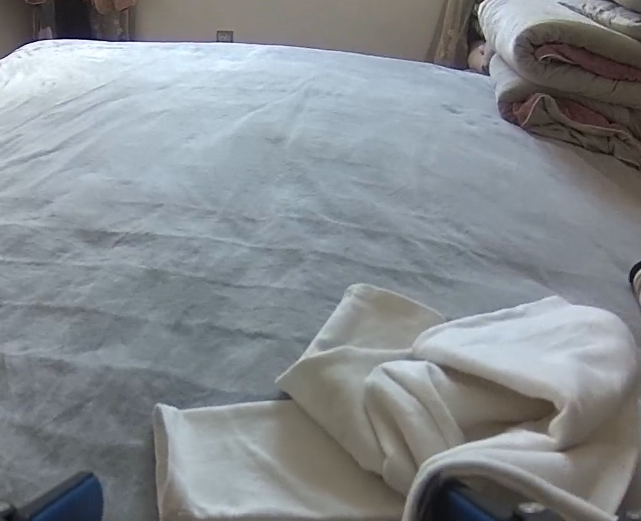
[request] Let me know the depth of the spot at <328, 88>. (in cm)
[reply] Roughly 98.4 centimetres
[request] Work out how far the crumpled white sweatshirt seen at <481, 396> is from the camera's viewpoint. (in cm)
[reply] Roughly 26.9 centimetres
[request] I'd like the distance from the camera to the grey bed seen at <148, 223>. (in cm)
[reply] Roughly 47.7 centimetres
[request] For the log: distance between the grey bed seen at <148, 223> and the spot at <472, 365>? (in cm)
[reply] Roughly 34.2 centimetres
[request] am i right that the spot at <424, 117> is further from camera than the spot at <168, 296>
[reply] Yes
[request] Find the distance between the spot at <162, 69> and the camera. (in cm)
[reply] Roughly 107.9 centimetres
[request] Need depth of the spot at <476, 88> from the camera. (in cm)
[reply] Roughly 120.1 centimetres
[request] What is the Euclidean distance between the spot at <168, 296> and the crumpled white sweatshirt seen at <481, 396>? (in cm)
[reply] Roughly 25.0 centimetres
